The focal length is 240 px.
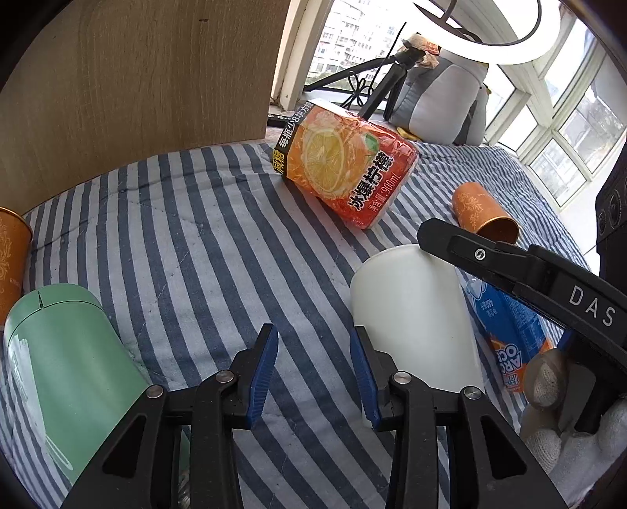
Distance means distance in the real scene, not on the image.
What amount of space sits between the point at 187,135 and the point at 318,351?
0.818ft

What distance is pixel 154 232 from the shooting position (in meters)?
0.152

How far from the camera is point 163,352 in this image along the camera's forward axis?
0.118m

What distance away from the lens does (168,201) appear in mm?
168

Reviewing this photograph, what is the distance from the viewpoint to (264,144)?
0.781 feet

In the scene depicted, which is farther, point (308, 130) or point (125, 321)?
point (308, 130)

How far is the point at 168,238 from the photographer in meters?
0.154

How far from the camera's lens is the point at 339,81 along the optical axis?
12.47 inches

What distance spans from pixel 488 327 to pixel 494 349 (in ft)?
0.095

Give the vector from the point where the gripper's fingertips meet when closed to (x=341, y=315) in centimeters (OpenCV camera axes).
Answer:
(1.9, 0.0, 3.5)

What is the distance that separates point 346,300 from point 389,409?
110 millimetres

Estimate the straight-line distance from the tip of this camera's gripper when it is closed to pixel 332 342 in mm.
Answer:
31

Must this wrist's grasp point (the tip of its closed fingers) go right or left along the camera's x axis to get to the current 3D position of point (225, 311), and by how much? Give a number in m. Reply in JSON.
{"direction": "left", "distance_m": 0.056}

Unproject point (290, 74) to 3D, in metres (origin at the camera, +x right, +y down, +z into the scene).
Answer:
(-0.035, -0.285, 0.274)

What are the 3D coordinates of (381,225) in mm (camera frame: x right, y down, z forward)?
(65, -39, 224)

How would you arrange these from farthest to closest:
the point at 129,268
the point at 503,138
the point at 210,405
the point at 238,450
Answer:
1. the point at 503,138
2. the point at 129,268
3. the point at 238,450
4. the point at 210,405

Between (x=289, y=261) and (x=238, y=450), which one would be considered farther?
(x=289, y=261)

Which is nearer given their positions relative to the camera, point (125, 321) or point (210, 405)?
point (210, 405)

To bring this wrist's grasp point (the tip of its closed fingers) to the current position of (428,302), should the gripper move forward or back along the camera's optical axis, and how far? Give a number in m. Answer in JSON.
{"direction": "back", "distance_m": 0.020}

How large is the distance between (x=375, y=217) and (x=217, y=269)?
118 mm

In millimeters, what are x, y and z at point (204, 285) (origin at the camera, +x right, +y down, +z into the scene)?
(-72, 13, 147)

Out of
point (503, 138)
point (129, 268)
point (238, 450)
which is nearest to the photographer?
point (238, 450)

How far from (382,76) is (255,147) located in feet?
0.738

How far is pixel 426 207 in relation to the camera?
26.7cm

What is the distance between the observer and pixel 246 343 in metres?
0.138

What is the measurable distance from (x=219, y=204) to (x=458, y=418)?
20.3cm

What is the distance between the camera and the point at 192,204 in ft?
0.568
